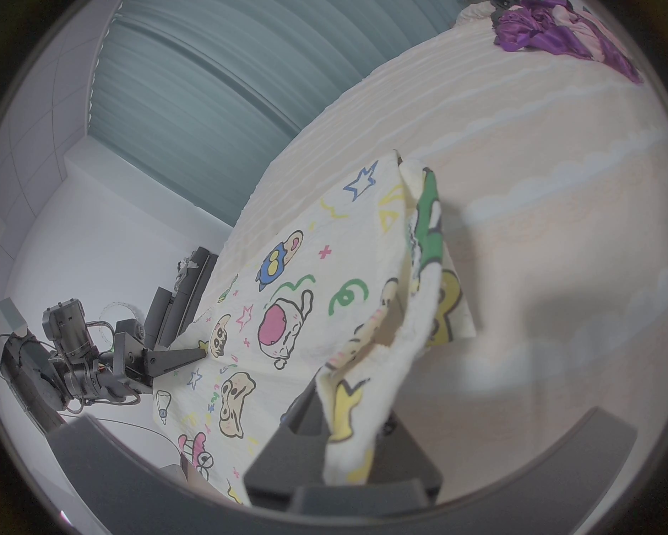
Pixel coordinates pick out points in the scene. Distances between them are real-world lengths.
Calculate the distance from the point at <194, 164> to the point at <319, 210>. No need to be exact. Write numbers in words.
Two thousand two hundred two millimetres
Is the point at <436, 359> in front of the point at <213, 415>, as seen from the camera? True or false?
True
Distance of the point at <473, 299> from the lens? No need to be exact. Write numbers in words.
Sixty-eight millimetres
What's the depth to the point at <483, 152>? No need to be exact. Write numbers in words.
Ninety millimetres
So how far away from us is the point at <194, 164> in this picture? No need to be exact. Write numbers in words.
One thousand four hundred fifty-eight millimetres
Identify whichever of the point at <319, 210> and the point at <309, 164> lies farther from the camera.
The point at <309, 164>
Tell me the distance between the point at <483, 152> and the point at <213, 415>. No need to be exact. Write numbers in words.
Two hundred eighty-three millimetres
